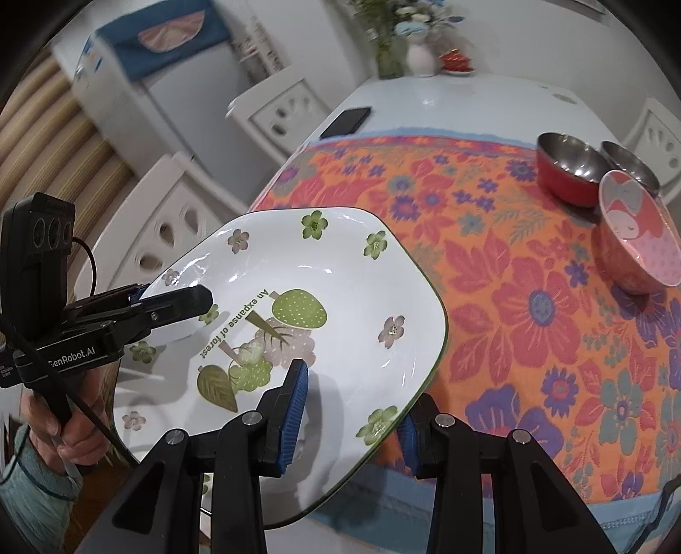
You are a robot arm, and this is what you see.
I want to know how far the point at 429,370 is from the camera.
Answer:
Around 9.4cm.
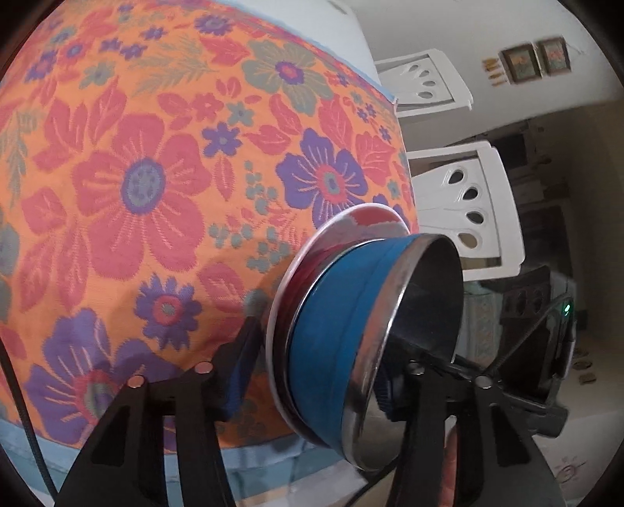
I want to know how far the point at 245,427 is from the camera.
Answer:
Around 13.1cm.
